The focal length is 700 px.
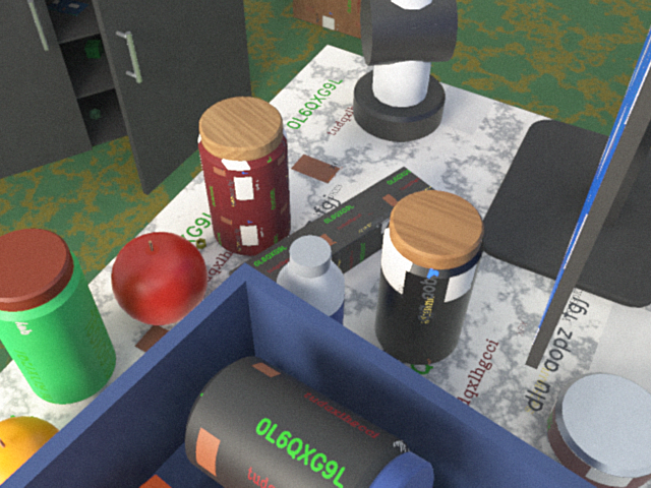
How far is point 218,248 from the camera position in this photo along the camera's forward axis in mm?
674

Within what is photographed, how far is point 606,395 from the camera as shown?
1.754ft

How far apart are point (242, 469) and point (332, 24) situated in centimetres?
193.3

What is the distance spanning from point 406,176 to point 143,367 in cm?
33.7

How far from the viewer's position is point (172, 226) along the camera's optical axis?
69.2 centimetres

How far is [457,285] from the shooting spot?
50.7 cm

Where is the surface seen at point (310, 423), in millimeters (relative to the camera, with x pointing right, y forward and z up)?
(-8, 397, -101)

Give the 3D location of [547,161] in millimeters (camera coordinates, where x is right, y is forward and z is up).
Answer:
(235, 743, 88)

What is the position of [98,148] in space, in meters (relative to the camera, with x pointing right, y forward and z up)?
(-0.585, 1.809, 0.245)

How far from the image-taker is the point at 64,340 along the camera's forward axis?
50.2 centimetres

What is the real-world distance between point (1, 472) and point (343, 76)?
57.6 cm

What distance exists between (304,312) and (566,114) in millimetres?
1632

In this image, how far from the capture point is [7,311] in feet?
1.534

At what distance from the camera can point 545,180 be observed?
72.4 cm

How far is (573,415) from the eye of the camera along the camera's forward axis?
0.524 meters

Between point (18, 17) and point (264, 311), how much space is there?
126.2cm

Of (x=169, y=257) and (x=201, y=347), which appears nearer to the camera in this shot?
(x=201, y=347)

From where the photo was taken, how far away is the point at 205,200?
71.5 centimetres

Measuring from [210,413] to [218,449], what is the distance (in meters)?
0.022
